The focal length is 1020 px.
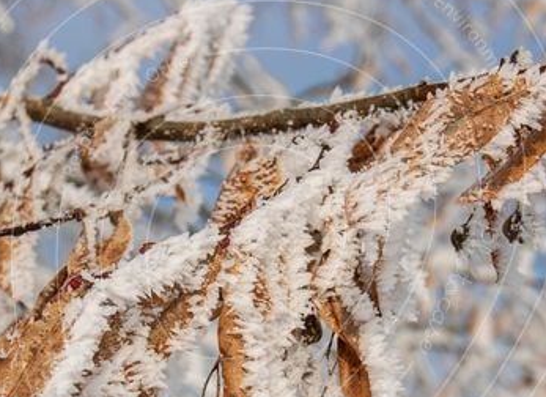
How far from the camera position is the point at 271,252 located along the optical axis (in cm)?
47

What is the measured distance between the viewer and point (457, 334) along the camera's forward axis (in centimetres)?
155

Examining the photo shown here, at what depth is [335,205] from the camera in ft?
1.58

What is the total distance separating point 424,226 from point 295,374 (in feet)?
0.62

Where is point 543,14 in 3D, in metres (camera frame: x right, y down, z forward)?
(0.43, -0.29, 1.65)

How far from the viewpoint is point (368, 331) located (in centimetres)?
49

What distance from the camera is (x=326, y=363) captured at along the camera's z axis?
0.55 metres

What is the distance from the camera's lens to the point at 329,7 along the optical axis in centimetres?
146

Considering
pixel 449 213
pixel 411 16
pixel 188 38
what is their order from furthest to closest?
pixel 411 16 > pixel 449 213 > pixel 188 38

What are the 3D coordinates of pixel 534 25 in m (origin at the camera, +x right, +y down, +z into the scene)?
(0.41, -0.27, 1.64)

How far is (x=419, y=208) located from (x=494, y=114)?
0.10m

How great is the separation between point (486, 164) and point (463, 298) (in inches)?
41.1

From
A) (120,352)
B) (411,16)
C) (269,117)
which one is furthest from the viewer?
(411,16)

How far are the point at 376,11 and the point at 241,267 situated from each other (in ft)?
4.05

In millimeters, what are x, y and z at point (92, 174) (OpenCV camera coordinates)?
(-124, -16, 697)

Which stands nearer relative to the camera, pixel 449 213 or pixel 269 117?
pixel 269 117

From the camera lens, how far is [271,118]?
58 centimetres

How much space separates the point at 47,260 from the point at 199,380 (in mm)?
351

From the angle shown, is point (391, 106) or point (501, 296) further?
point (501, 296)

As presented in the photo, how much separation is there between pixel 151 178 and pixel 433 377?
1.09 meters

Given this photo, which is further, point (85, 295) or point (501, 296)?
point (501, 296)

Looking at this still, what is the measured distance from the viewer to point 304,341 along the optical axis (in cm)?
51

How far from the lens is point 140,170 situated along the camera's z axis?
2.07ft
